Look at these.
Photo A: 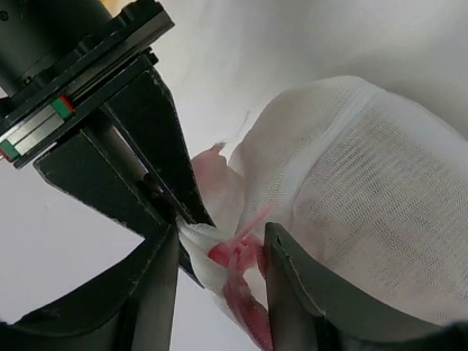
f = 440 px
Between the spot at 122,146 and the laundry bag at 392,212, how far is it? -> The straight-line distance between the laundry bag at 392,212 and the spot at 122,146 is 105 millimeters.
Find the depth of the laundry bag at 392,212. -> The z-distance from the camera to the laundry bag at 392,212 is 167 millimeters.
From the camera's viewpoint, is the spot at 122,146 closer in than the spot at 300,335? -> no
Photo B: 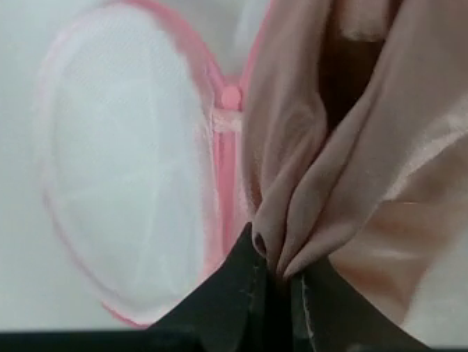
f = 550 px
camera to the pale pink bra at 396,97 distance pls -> The depth at the pale pink bra at 396,97 is 116 millimeters.
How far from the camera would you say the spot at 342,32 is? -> The distance between the lens and the spot at 342,32 is 128 millimeters.
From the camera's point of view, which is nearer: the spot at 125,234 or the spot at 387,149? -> For the spot at 125,234 versus the spot at 387,149, closer to the camera is the spot at 387,149.
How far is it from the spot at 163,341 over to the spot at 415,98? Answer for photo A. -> Between the spot at 163,341 and the spot at 415,98, the distance is 170 millimeters.
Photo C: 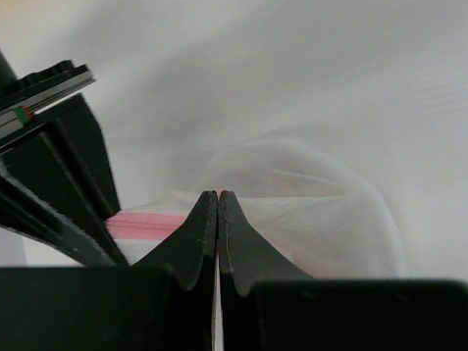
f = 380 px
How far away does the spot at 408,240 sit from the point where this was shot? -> The estimated depth of the spot at 408,240 from the camera is 255 millimeters.
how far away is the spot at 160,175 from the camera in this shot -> Relative to the camera, the spot at 160,175 sits at a depth of 363 millimeters.
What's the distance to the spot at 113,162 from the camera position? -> The spot at 113,162 has a depth from the camera of 395 millimeters.
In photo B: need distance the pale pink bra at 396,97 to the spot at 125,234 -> In the real scene, the pale pink bra at 396,97 and the spot at 125,234 are separated by 217 millimeters, point to point.
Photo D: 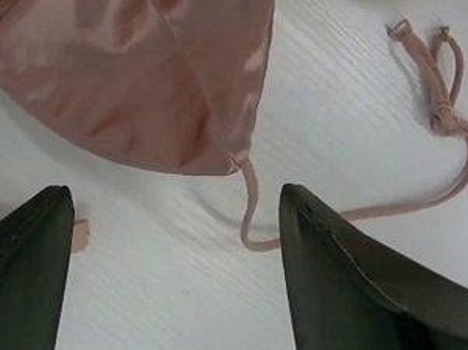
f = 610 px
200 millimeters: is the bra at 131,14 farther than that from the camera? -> yes
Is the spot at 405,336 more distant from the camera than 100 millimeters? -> no
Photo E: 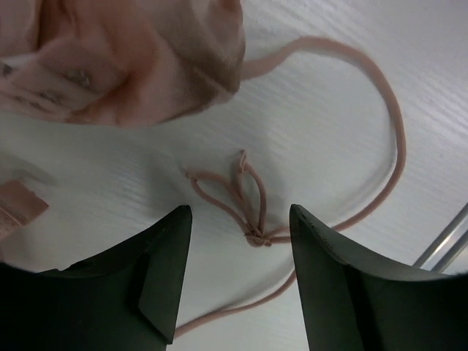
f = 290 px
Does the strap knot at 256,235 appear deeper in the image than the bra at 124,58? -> yes
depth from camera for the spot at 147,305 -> Seen from the camera, the spot at 147,305 lies at a depth of 81 millimeters.
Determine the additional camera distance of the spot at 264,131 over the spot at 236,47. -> In this image, the spot at 264,131 is behind the spot at 236,47 by roughly 77 millimeters.
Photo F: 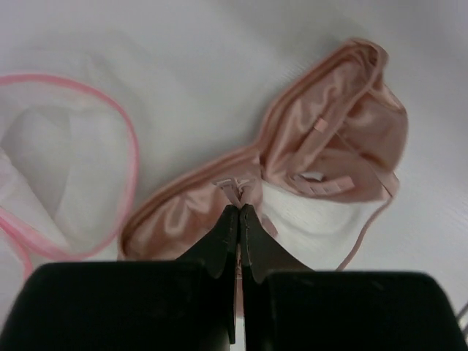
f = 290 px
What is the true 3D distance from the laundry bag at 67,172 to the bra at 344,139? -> In the real scene, the laundry bag at 67,172 and the bra at 344,139 are separated by 271 millimeters, point to point.
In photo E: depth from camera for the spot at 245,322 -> The photo places the spot at 245,322 at a depth of 191 millimeters.
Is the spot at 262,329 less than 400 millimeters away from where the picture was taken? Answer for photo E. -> yes
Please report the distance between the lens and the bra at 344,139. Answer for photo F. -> The camera is separated from the bra at 344,139 by 260 millimeters.
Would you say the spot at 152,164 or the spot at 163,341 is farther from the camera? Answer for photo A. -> Of the spot at 152,164 and the spot at 163,341, the more remote from the camera is the spot at 152,164.
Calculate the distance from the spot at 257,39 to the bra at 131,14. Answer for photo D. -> The direct distance between the spot at 257,39 and the bra at 131,14 works out to 62 millimeters.
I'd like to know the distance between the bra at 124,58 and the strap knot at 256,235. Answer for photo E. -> The direct distance between the bra at 124,58 and the strap knot at 256,235 works out to 118 millimeters.
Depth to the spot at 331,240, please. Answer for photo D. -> The estimated depth of the spot at 331,240 from the camera is 108 millimeters.
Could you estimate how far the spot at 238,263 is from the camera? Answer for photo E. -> The range from the camera to the spot at 238,263 is 170 millimeters.
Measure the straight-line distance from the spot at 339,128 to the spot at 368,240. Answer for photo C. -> The spot at 339,128 and the spot at 368,240 are 80 millimeters apart.
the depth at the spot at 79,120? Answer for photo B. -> The camera is separated from the spot at 79,120 by 299 millimeters.
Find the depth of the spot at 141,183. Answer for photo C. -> The camera sees the spot at 141,183 at a depth of 377 millimeters.
